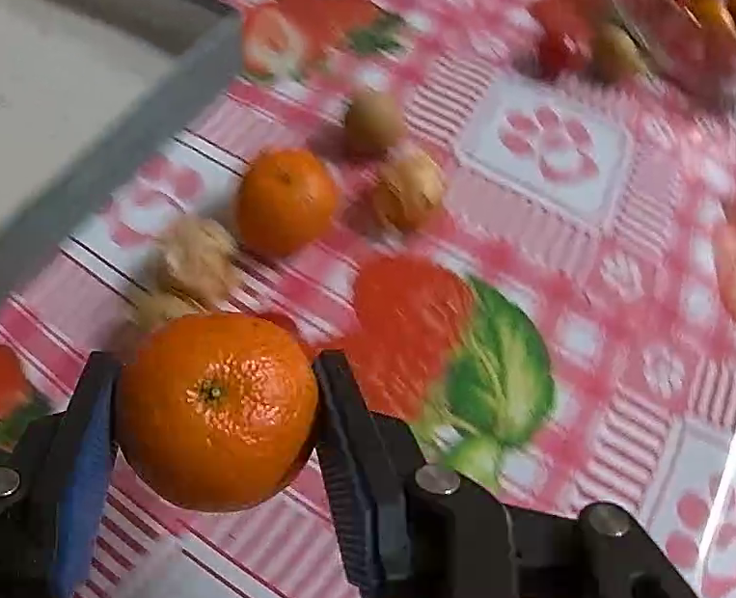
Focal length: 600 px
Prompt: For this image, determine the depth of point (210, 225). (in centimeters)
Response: 18.9 cm

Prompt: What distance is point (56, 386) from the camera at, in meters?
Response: 0.178 m

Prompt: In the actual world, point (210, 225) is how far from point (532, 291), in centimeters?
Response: 11.9 cm

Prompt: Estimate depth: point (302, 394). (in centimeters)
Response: 10.5 cm

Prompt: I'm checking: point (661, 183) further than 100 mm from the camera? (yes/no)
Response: yes

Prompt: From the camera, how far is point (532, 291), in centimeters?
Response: 21.5 cm

